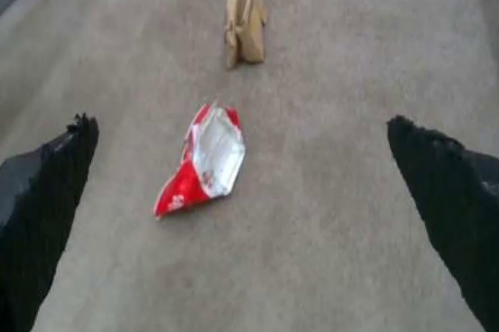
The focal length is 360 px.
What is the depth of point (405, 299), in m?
0.38
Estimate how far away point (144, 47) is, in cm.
72.9
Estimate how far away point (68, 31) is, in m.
0.83
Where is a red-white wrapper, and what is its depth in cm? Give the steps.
Position in the image: (215, 150)
Opposite edges: (189, 205), (232, 108)
Span in the image = √((232 - 189)² + (205 - 108)²) = 106 px
Actual span ≈ 14.2 cm
Distance from the camera = focal length · actual span / span in the image = 360 · 14.2 / 106 = 48.2 cm
